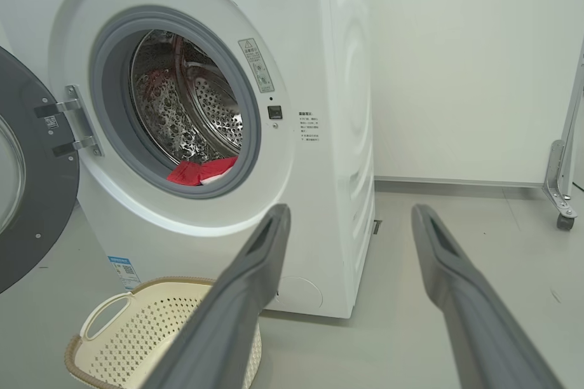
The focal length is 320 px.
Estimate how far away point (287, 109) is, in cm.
45.1
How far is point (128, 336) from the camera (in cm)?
54.5
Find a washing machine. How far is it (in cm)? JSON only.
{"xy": [188, 60], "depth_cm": 66.7}
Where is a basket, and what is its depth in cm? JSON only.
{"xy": [112, 358], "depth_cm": 51.3}
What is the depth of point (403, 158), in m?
1.02
